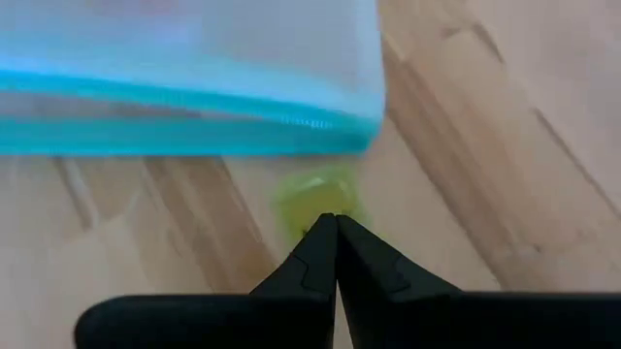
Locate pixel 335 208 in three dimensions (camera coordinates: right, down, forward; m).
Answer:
(0.010, 0.013, 0.120)

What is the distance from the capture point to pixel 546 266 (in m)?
0.115

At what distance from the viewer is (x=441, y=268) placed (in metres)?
0.115

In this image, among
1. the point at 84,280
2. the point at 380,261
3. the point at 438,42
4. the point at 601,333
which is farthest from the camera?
the point at 438,42

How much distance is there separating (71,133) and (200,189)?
5.6 centimetres

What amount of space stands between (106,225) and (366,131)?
10.3 cm

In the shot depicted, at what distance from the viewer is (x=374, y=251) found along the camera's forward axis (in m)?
0.076

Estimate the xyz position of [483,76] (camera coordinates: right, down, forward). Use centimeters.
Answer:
(7.5, -4.3, 13.5)

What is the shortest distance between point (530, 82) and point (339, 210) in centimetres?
10.1

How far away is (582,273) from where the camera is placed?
115 millimetres

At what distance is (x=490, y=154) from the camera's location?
0.414 ft

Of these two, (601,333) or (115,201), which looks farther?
(115,201)

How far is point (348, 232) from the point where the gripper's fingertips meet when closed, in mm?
21

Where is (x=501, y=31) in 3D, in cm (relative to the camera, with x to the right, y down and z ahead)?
(8.7, -6.5, 14.1)

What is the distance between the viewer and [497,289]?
0.113 meters

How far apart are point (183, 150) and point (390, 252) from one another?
0.292 ft

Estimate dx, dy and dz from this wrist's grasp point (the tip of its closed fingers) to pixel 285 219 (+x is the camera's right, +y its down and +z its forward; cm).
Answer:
(-2.0, -0.2, 1.0)

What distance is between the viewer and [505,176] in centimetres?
12.4

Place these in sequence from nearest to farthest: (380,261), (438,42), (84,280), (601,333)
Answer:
(601,333) → (380,261) → (84,280) → (438,42)

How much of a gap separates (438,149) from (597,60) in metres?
0.086

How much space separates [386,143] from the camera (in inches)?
5.01

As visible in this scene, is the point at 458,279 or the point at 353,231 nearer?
the point at 353,231

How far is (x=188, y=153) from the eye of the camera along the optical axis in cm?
12.5

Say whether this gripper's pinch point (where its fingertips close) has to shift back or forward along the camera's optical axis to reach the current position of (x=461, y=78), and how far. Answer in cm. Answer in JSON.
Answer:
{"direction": "forward", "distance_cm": 2.6}

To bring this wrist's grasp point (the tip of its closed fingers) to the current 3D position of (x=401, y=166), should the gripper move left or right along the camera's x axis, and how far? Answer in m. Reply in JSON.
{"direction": "right", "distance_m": 0.026}

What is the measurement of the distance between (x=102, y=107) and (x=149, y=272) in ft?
0.229

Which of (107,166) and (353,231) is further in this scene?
(107,166)
